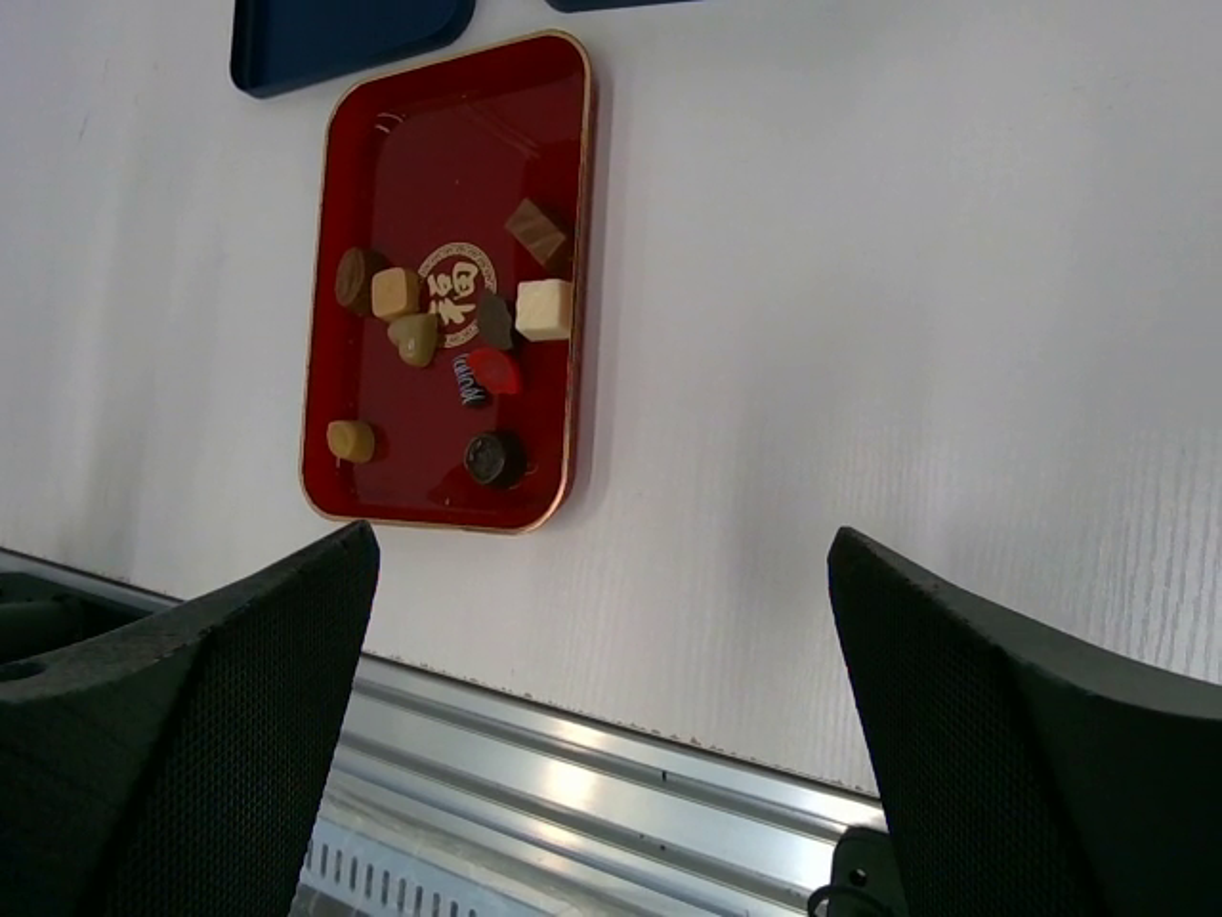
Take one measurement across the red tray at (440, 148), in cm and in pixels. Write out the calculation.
Physical size ≈ 23.8 cm
Opposite edges: (434, 524), (462, 56)
Size in pixels = √((462 − 434)² + (524 − 56)²) = 469 px
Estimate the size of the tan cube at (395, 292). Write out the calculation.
Physical size ≈ 2.7 cm
Opposite edges: (395, 268), (395, 319)
Size in pixels = 319 − 268 = 51 px
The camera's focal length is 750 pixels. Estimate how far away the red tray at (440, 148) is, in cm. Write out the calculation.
Distance = focal length × physical size ÷ size in pixels = 750 × 23.8 ÷ 469 = 38.1 cm
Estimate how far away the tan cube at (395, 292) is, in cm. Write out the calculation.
Distance = focal length × physical size ÷ size in pixels = 750 × 2.7 ÷ 51 = 39.7 cm
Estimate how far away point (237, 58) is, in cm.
47.3
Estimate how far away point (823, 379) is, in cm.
30.3
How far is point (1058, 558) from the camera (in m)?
0.262
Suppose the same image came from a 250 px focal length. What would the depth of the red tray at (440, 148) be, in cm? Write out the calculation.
Distance = focal length × physical size ÷ size in pixels = 250 × 23.8 ÷ 469 = 12.7 cm
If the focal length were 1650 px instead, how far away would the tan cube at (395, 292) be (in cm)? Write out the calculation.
Distance = focal length × physical size ÷ size in pixels = 1650 × 2.7 ÷ 51 = 87.4 cm
